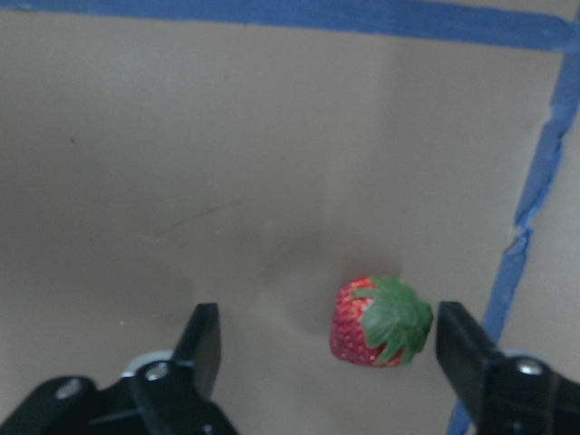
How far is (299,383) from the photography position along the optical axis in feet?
0.555

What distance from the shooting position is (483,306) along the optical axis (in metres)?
0.161

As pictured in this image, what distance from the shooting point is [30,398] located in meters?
0.095

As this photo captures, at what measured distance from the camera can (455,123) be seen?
133 mm

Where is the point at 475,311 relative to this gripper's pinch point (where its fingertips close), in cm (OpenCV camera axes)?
(5.7, -0.2, 0.3)

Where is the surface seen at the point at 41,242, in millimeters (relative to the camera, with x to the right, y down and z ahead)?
(-84, 9, 138)

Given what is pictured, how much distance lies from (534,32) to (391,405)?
0.483 ft

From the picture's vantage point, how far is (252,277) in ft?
0.488

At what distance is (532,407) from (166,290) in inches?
4.46

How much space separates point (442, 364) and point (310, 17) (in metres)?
0.118

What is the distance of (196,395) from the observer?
0.089 metres

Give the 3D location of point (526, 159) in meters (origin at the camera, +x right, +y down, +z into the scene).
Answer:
(0.076, -0.019, 0.140)

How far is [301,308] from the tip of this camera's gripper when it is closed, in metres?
0.012

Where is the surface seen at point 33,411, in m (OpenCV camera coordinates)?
(-0.057, 0.042, 0.090)

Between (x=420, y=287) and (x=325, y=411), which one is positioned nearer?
(x=420, y=287)

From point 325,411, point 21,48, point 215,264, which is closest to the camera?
point 21,48

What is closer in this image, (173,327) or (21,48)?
(21,48)

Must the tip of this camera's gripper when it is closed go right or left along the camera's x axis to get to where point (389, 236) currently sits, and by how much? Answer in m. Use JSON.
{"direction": "right", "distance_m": 0.020}

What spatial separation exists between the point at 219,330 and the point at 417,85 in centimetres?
10.3

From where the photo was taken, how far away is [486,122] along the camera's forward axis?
13.4cm

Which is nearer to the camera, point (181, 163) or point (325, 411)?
point (181, 163)

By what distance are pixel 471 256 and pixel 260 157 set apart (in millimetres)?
83

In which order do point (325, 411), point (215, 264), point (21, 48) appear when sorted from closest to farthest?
point (21, 48)
point (215, 264)
point (325, 411)

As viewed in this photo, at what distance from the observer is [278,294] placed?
0.152 meters

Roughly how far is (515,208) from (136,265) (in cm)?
13.1

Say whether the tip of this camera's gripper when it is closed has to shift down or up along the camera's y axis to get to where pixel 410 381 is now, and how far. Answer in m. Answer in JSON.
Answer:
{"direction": "down", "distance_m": 0.029}

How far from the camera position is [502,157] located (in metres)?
0.139
